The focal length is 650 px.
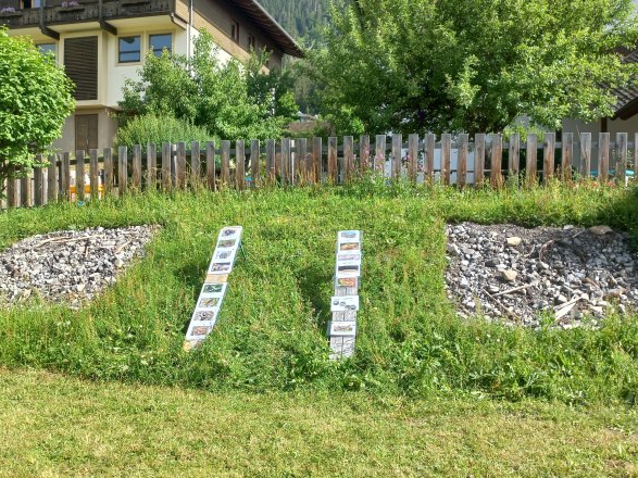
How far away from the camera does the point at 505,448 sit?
4.28 meters

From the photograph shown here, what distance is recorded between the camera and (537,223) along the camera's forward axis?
26.0 feet

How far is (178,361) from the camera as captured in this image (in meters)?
5.99

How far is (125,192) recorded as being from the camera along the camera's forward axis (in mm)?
10771

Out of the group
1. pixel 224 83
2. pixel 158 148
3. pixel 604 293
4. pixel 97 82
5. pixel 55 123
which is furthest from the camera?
pixel 97 82

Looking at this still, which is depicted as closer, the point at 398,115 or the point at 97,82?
the point at 398,115

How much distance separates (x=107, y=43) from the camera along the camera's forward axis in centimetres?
2571

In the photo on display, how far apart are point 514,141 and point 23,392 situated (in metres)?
7.32

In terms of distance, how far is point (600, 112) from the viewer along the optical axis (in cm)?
1270

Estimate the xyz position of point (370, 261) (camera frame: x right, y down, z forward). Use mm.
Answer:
(562, 245, 7205)

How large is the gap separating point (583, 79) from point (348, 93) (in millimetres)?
4415

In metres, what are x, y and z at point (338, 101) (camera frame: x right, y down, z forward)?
(0.41, -2.91, 13.85)

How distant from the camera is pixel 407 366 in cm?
564

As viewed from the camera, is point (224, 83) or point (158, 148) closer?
point (158, 148)

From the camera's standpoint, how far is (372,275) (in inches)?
276

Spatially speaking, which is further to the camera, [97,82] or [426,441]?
[97,82]

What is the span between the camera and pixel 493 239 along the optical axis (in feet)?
25.1

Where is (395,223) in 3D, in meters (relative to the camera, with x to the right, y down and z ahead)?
(0.93, -0.19, 8.00)

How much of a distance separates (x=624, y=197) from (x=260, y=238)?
4.46 meters

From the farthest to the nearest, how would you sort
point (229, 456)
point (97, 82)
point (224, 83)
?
point (97, 82) → point (224, 83) → point (229, 456)

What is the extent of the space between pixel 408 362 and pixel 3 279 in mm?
5322

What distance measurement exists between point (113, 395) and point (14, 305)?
99.9 inches

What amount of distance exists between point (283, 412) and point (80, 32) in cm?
2434
